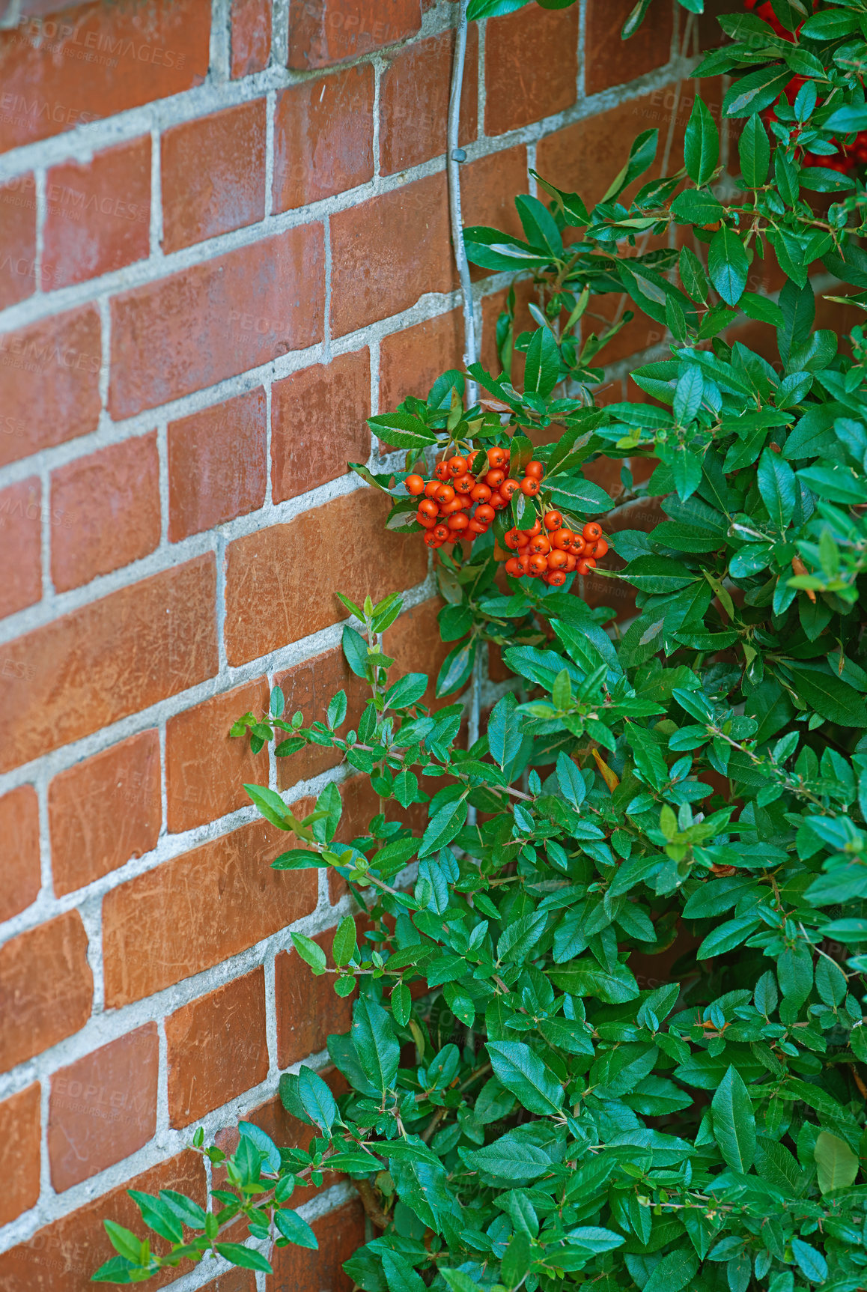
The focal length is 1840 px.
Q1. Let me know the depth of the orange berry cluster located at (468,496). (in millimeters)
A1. ~1080mm

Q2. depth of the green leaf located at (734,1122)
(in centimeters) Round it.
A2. ~104cm

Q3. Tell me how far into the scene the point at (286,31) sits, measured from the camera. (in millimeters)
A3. ~991mm

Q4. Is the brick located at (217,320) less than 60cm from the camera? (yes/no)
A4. no

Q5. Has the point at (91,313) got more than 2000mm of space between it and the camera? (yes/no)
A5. no

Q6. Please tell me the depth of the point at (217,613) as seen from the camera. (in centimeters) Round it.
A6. ~103cm

